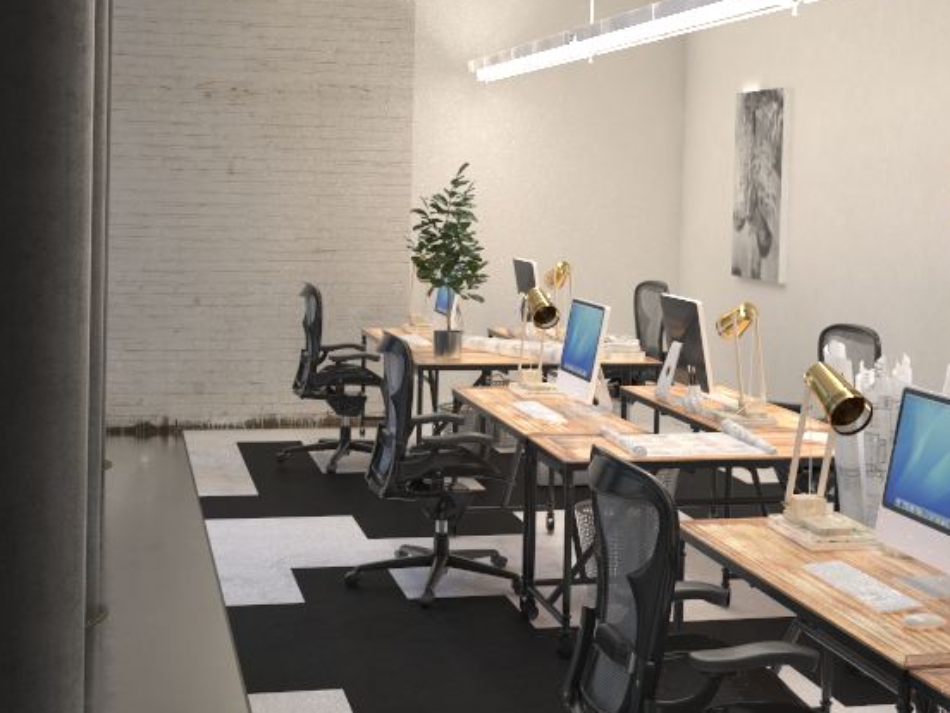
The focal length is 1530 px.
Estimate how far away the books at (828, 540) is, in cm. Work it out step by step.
Edge pixels: (768, 517), (881, 548)
Real size: about 33.7 cm
Apparent size = sqrt((881 - 768)^2 + (548 - 517)^2) = 117 px
Depth = focal length * real size / apparent size = 1530 * 33.7 / 117 = 440.7 cm
